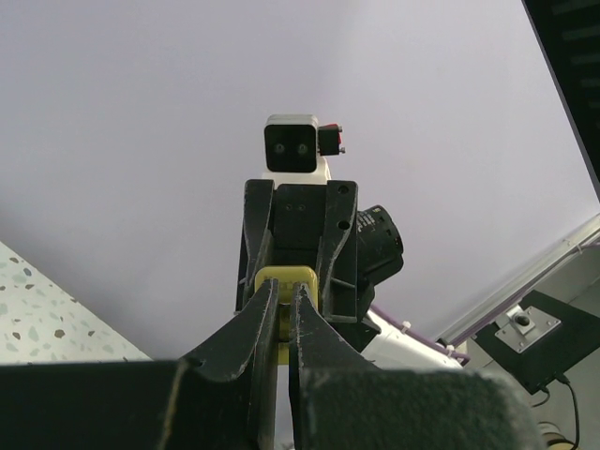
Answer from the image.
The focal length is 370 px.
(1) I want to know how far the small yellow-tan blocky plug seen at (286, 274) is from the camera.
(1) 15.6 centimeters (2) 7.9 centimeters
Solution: (1) 15.6 centimeters
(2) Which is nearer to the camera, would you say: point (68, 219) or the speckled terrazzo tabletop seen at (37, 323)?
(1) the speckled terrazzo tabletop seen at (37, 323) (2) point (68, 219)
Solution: (1) the speckled terrazzo tabletop seen at (37, 323)
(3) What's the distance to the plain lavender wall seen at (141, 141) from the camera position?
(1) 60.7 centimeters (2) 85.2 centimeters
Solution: (1) 60.7 centimeters
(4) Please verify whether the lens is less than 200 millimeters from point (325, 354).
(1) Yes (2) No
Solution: (1) Yes
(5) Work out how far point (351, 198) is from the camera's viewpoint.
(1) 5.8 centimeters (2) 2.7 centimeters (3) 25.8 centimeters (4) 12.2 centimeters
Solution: (3) 25.8 centimeters
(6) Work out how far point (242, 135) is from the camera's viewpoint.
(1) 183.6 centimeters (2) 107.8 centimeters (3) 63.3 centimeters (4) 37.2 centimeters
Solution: (3) 63.3 centimeters
